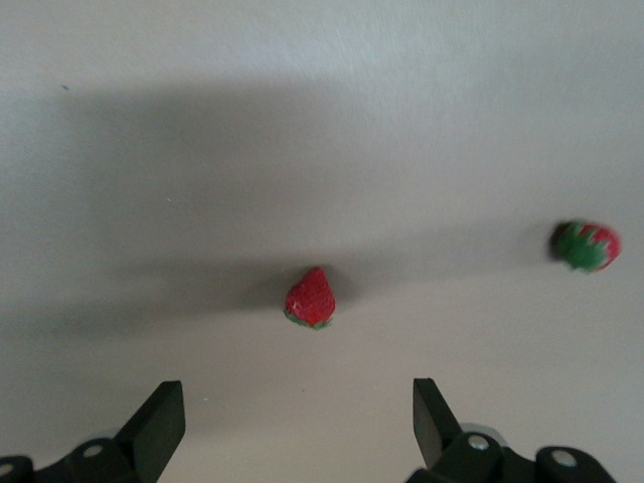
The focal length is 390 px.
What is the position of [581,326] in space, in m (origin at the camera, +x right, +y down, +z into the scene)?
(0.187, 0.061, 0.281)

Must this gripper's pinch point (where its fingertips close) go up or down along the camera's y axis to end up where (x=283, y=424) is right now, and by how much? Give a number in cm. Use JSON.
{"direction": "down", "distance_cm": 7.9}

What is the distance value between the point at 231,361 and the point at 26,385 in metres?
0.142

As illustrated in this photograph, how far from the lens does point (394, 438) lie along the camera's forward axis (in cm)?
31.1

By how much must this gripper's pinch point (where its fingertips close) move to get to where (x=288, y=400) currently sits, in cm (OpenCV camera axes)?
(-1.6, 5.8, 12.5)

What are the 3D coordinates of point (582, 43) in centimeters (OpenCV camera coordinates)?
(13.8, -10.7, 20.7)

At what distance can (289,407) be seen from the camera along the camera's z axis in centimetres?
29.1

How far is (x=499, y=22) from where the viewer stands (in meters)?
0.200

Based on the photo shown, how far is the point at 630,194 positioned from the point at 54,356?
15.37 inches

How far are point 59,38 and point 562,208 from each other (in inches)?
11.68

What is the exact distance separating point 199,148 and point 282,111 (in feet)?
0.164

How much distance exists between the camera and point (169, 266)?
240mm

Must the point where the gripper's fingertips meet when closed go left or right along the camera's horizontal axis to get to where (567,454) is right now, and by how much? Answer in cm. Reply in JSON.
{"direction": "right", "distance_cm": 7.0}

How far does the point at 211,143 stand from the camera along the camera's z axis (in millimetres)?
214

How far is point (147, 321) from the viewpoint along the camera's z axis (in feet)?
0.833

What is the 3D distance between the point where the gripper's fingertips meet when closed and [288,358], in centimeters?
11.3

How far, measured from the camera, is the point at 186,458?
304 millimetres

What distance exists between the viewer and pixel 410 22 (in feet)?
0.648

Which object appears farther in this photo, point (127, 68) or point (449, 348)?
point (449, 348)

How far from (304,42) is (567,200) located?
0.185 m

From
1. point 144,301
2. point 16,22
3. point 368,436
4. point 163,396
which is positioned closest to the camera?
point 163,396

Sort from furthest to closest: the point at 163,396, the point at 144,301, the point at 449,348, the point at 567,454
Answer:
1. the point at 449,348
2. the point at 144,301
3. the point at 163,396
4. the point at 567,454

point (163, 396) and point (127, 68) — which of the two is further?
point (127, 68)

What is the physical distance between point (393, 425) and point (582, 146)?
23.6cm

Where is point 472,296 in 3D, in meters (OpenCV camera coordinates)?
(0.101, 0.036, 0.265)

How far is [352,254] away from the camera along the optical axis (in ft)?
0.806

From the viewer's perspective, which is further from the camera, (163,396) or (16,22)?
(16,22)
